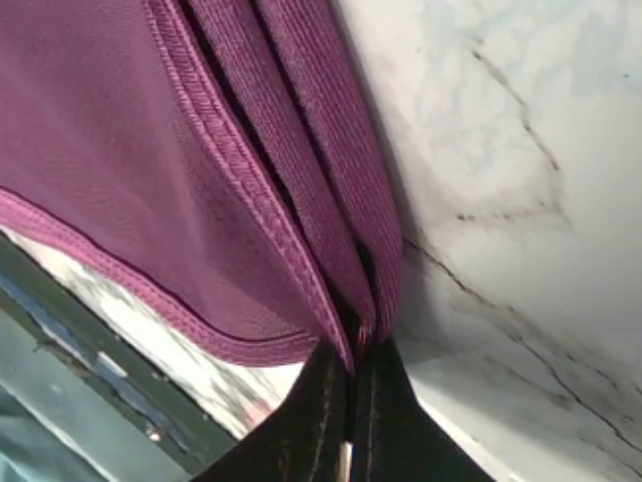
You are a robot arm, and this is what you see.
- What's the range from the camera to the napkin located at (52, 32)? Round it. Reply in plain English.
- Its depth is about 5 in.
- Give the depth of the spot at pixel (390, 447) relative to the camera. Round it. Reply in plain English.
- It's about 4 in away.
- Please compare the spot at pixel (591, 360) and the spot at pixel (4, 461) and say which is nearer to the camera. Reply in plain English.
- Going with the spot at pixel (591, 360).
- Tell me the distance from the viewpoint to the spot at pixel (206, 415). Round it. Reply in plain English.
- Approximately 12 in.
- From the napkin located at (52, 32), how far is the spot at pixel (591, 360)? Round it. Reply in plain English.
- Approximately 4 in.
- Estimate depth: the spot at pixel (307, 259). Round it. Reply in plain English.
- The spot at pixel (307, 259) sits about 5 in away.
- What's the range from the camera to the spot at pixel (591, 182)? Round it. Reply in plain English.
- That's 3 in.
- Say the depth of the spot at pixel (360, 251). Round it. Reply in plain English.
- The spot at pixel (360, 251) sits about 5 in away.
